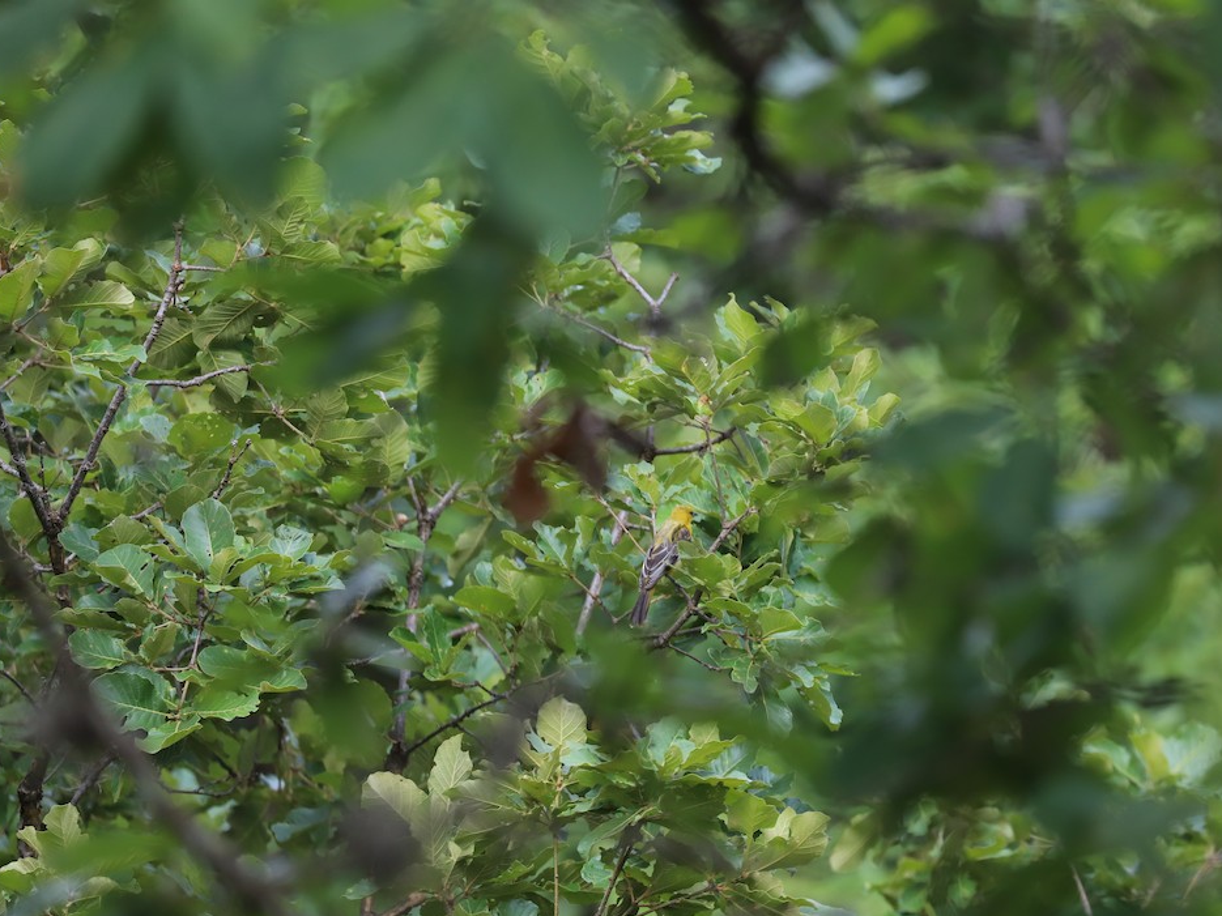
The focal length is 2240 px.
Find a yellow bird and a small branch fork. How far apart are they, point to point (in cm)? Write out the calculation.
Yellow bird: at (660, 557), depth ≈ 248.0 cm
Small branch fork: at (128, 371), depth ≈ 251.3 cm
Offset across the image ≈ 63.1 cm
Depth offset = 251.3 - 248.0 = 3.3 cm
Distance = sqrt(offset across the image^2 + depth offset^2) = sqrt(63.1^2 + 3.3^2) = 63.2 cm
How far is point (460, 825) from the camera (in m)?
2.348
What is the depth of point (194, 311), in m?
2.611
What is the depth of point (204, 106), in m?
1.350
